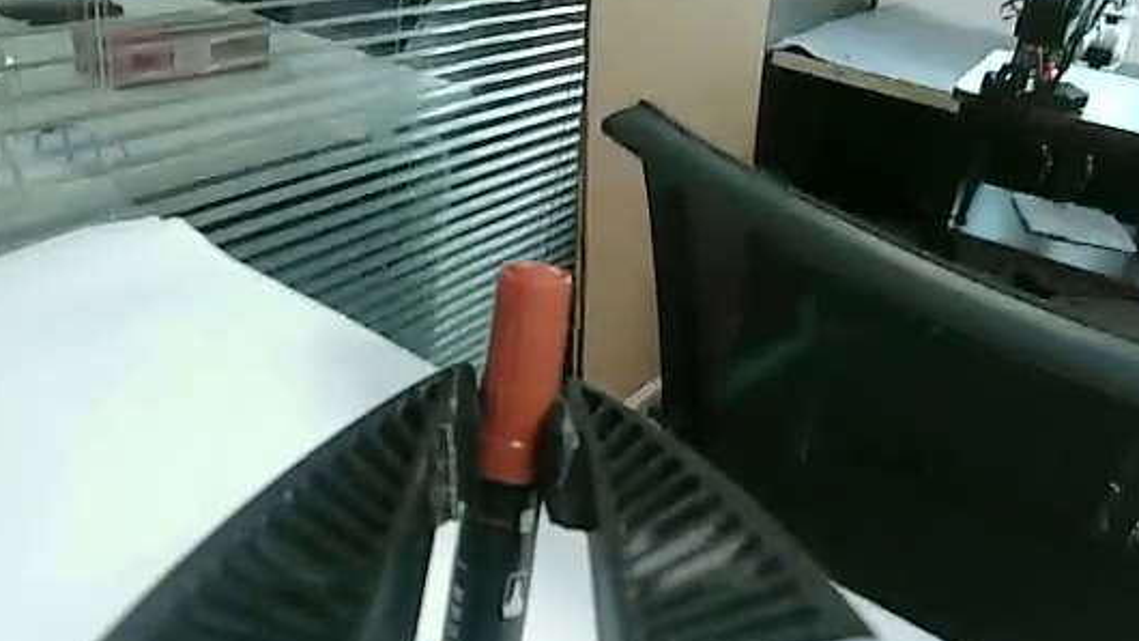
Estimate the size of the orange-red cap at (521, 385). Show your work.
Physical size ≈ 3.1 cm
Edge pixels: (507, 485), (540, 261)
Size in the image = √((540 - 507)² + (485 - 261)²) = 226 px
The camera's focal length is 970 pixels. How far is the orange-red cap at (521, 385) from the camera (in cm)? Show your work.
Depth = focal length × physical size / size in the image = 970 × 3.1 / 226 = 13.3 cm
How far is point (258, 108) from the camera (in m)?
0.823
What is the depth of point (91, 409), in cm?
50.7
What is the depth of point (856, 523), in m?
0.578
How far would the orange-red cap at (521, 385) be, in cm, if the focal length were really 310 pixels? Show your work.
Depth = focal length × physical size / size in the image = 310 × 3.1 / 226 = 4.3 cm
